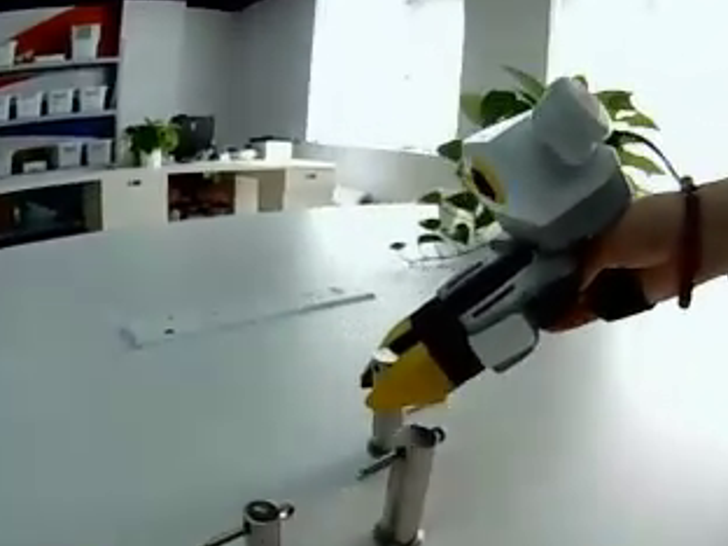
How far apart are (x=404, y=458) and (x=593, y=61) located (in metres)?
2.84

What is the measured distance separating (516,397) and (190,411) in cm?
25.8

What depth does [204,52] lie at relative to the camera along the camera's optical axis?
517.0 centimetres

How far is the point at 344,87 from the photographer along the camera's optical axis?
4167 millimetres

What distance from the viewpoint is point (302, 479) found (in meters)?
0.27

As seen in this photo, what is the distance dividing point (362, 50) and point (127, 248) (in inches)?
145.58

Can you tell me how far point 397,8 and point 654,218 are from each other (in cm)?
396.0

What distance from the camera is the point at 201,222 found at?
40.28 inches

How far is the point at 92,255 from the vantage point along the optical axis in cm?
72.7

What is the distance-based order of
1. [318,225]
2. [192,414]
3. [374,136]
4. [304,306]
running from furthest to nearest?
[374,136] > [318,225] > [304,306] > [192,414]

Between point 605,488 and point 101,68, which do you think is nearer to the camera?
point 605,488

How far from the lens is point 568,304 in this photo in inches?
9.36

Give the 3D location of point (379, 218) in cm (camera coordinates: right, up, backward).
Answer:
(3.8, 13.4, -120.2)

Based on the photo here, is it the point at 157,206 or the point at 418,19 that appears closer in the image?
the point at 157,206

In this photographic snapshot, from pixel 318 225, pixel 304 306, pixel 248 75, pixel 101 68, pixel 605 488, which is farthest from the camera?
pixel 248 75

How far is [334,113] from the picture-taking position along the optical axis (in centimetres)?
429.7

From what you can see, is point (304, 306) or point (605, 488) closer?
point (605, 488)

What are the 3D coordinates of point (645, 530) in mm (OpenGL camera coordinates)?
(173, -145, -231)

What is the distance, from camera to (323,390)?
1.214ft

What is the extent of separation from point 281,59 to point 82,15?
90.26 inches

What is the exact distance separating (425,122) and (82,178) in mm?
2373

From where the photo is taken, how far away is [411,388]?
0.25 m

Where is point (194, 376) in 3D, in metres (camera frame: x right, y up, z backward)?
(-0.135, -0.081, -0.371)
